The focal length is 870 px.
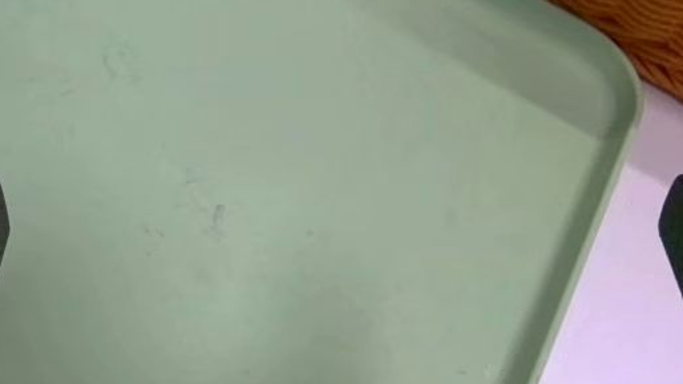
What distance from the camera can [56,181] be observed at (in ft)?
0.855

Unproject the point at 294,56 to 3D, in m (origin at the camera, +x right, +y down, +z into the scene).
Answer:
(-0.018, -0.049, 0.315)

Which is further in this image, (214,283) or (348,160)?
(348,160)

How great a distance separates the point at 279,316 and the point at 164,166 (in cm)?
6.2

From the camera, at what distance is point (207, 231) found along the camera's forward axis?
26.5 cm

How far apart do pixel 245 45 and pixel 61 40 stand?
6.4 centimetres

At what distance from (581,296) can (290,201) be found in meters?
0.102

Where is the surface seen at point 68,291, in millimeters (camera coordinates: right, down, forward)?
(-79, 29, 242)

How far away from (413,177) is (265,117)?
0.055 m

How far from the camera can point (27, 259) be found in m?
0.244

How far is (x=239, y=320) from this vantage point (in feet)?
0.824

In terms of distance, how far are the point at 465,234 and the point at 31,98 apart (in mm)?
150

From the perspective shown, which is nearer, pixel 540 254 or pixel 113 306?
pixel 113 306

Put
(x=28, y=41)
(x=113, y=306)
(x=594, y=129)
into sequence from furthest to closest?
1. (x=594, y=129)
2. (x=28, y=41)
3. (x=113, y=306)

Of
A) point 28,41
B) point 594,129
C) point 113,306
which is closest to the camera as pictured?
point 113,306

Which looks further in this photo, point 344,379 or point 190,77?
point 190,77

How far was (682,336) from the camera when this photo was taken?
11.59 inches

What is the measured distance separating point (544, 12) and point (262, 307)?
17.3 cm

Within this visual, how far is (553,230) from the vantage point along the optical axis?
0.990 feet

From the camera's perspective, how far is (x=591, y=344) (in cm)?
28.3

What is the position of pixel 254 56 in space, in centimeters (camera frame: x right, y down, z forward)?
(-3.2, -4.8, 31.0)

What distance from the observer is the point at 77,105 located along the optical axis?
0.914 feet

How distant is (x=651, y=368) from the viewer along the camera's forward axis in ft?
0.930
